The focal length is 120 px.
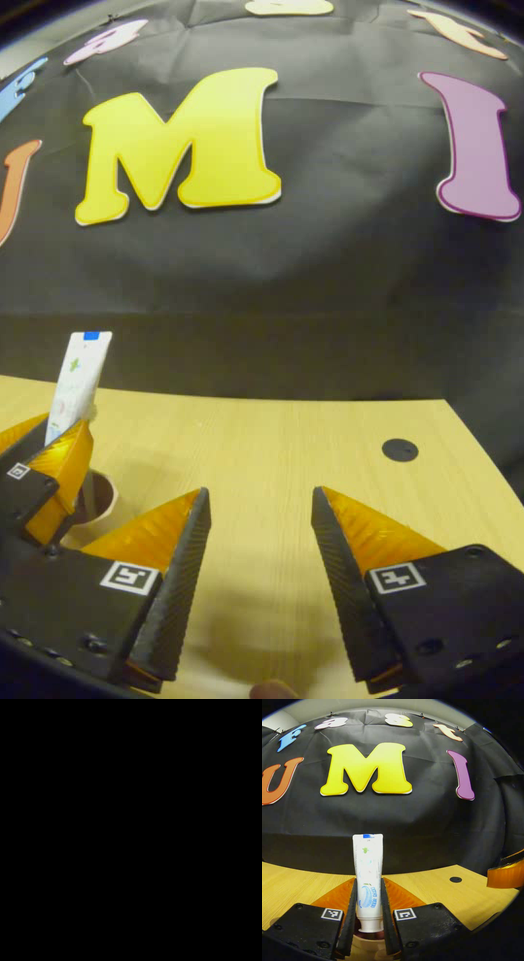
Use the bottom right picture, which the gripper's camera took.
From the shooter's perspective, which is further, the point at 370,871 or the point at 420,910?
the point at 370,871

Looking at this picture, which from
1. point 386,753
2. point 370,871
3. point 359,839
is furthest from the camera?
point 386,753

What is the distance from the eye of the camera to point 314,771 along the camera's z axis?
1.082 ft

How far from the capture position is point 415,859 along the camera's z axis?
382 mm

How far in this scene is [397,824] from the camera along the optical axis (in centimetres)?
36.2

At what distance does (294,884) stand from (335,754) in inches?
22.05

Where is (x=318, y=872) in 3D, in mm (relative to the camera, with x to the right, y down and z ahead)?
(-246, 166, 304)

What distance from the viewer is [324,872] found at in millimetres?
309

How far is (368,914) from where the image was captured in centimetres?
9.3

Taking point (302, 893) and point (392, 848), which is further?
point (392, 848)

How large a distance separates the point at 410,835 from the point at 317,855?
312 mm

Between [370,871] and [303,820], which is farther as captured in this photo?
[303,820]

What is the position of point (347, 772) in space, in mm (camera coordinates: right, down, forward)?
(-153, -238, 345)

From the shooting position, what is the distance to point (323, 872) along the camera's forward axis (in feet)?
1.01

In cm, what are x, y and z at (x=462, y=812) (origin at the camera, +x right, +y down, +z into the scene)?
(30.3, -8.7, 43.1)

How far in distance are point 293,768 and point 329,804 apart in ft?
1.11

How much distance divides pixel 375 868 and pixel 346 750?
501 mm

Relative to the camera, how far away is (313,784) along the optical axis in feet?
1.07

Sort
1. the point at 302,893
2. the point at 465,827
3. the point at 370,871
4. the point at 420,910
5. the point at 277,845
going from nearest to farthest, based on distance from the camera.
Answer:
1. the point at 420,910
2. the point at 370,871
3. the point at 302,893
4. the point at 277,845
5. the point at 465,827

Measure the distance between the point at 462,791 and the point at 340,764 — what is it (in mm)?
518

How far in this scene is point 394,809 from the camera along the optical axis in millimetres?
364

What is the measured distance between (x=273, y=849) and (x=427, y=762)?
2.440ft

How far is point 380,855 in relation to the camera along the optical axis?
0.480ft
